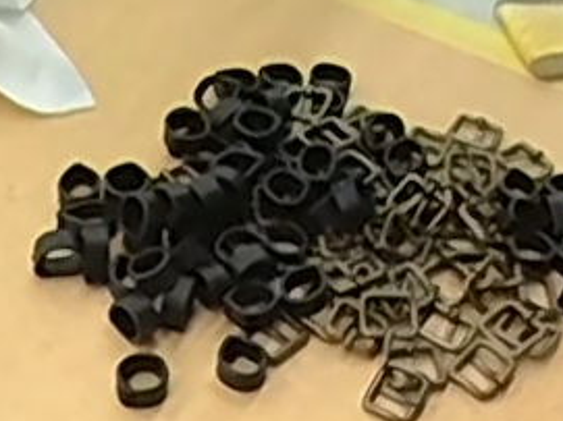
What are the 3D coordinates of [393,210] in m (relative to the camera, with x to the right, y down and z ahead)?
(0.045, 0.000, 0.486)

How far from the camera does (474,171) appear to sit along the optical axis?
516 mm

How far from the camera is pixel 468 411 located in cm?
42.8

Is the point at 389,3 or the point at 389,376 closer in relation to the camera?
the point at 389,376

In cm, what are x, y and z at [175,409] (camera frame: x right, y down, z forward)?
(-3.7, 6.9, 41.5)

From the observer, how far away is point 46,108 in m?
0.519

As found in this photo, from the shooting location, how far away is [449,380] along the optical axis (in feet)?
1.427

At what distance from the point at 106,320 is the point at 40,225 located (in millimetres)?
56

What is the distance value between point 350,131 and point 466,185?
0.054 metres

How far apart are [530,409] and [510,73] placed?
0.659 feet

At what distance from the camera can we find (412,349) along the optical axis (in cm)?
44.1

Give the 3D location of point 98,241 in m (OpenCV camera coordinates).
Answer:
(-0.067, 0.011, 0.447)

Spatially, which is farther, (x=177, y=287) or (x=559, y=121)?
(x=559, y=121)

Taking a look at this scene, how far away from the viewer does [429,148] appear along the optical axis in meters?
0.523

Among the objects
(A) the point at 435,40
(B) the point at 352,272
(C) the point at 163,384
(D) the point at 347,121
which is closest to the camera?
(C) the point at 163,384

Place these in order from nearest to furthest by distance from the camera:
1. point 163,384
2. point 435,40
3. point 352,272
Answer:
point 163,384 < point 352,272 < point 435,40

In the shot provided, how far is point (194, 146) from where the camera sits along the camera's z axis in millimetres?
500

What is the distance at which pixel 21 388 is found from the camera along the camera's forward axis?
16.33 inches

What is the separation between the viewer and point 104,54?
562mm

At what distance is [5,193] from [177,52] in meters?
0.131

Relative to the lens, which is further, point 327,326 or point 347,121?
point 347,121

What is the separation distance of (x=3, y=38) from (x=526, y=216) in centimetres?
23.7

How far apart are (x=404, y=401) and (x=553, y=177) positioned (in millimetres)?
140
